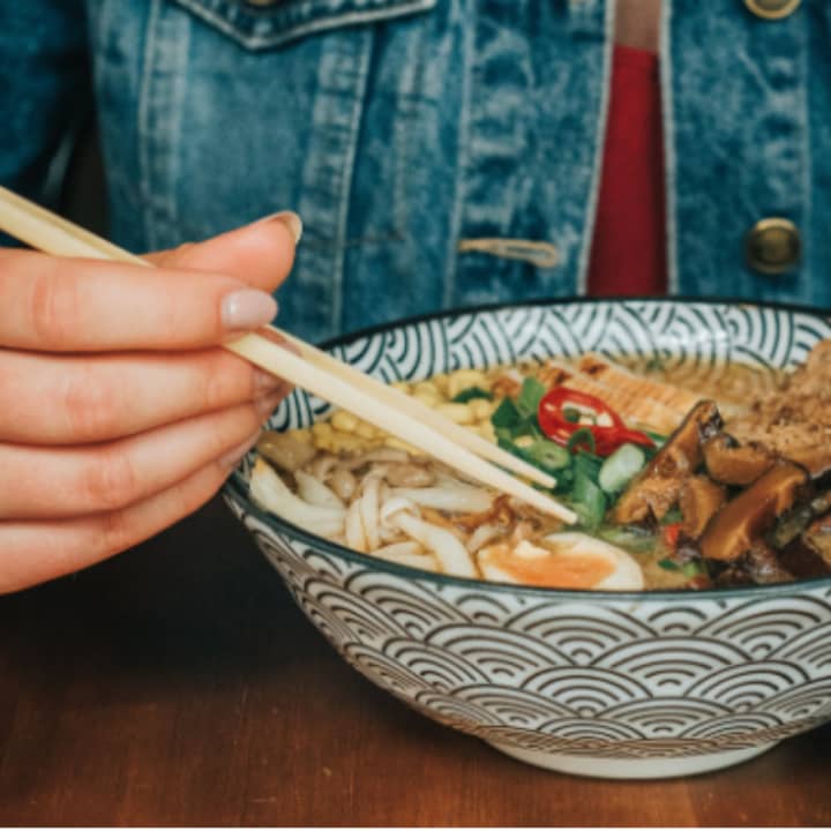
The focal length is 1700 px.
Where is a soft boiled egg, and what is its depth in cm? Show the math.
Position in the image: (562, 563)
Edge pixels: (479, 559), (642, 571)
Size in the image = √((642 − 479)² + (571 − 559)²) = 163 px
Actual size ≈ 4.4 cm
Distance = focal length × actual size ÷ size in the image = 1700 × 4.4 ÷ 163 = 45.9 cm
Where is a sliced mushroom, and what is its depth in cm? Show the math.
Position in the image: (668, 468)
Edge pixels: (626, 523), (715, 404)
Size in the image = √((715 − 626)² + (523 − 404)²) = 149 px
Actual size ≈ 4.3 cm
Distance = focal length × actual size ÷ size in the image = 1700 × 4.3 ÷ 149 = 49.1 cm
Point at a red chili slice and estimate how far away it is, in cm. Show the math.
Position in the image: (569, 428)
Edge pixels: (539, 404), (653, 446)
Size in the image = √((653 − 539)² + (446 − 404)²) = 121 px
Actual size ≈ 3.9 cm
Distance = focal length × actual size ÷ size in the image = 1700 × 3.9 ÷ 121 = 54.8 cm
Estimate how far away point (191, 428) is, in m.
0.44
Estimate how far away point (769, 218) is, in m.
0.78
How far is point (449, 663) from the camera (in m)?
0.42
